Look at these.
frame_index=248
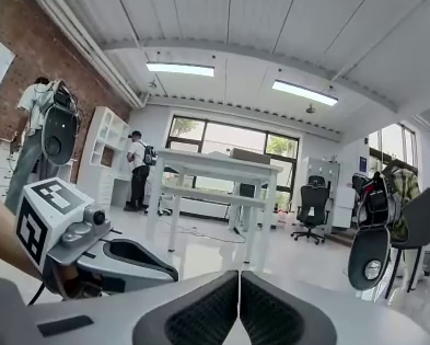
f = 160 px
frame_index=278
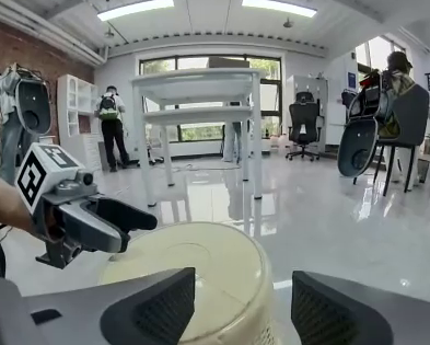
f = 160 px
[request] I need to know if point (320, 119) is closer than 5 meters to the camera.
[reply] Yep
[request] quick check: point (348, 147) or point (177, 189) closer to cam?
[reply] point (348, 147)
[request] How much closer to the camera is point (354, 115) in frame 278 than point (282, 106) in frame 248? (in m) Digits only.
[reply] 2.62
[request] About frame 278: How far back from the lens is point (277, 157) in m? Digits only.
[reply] 3.24
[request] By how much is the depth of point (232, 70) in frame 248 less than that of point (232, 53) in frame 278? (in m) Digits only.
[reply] 0.85
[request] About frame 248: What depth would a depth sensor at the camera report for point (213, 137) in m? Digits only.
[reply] 4.46
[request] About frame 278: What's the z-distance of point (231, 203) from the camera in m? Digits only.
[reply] 1.00
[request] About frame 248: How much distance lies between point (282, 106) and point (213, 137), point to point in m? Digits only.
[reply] 1.93
